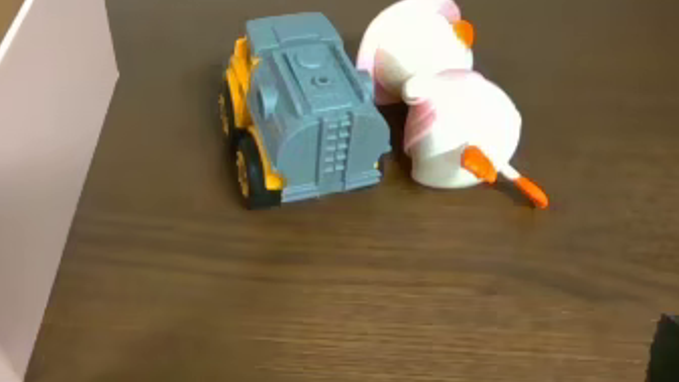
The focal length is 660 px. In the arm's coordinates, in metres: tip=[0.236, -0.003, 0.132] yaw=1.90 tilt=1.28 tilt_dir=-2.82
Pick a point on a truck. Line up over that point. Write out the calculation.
Truck: pixel (300, 136)
Spot straight below the gripper: below the image
Gap right in the image ≈ 0.003 m
Gap up in the image ≈ 0.141 m
Image right, in the arm's axes = (cos(yaw), sin(yaw)) = (cos(1.90), sin(1.90)) = (-0.323, 0.946)
Image up, in the arm's axes = (-sin(yaw), cos(yaw)) = (-0.946, -0.323)
Move = gap right × image right + gap up × image up = 0.003 × (-0.323, 0.946) + 0.141 × (-0.946, -0.323) = (-0.134, -0.043) m
Goal = tip + move = (0.236, -0.003) + (-0.134, -0.043) = (0.102, -0.046) m
Length of the move = √((-0.134)² + (-0.043)²) = 0.141 m
Lined up already (within 0.02 m)? 0.141 ≥ 0.02, so no
